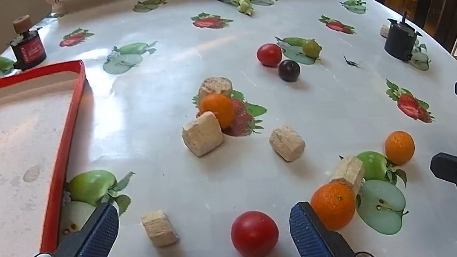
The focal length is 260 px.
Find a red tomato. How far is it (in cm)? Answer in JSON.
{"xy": [255, 234], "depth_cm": 15.7}
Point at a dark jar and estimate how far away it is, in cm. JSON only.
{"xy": [28, 50], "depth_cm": 36.5}
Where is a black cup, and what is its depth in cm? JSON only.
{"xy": [400, 43], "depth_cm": 35.2}
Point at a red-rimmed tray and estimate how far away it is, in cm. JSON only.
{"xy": [10, 161], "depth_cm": 23.2}
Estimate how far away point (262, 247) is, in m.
0.156
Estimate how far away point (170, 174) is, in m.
0.224
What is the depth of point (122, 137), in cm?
25.7
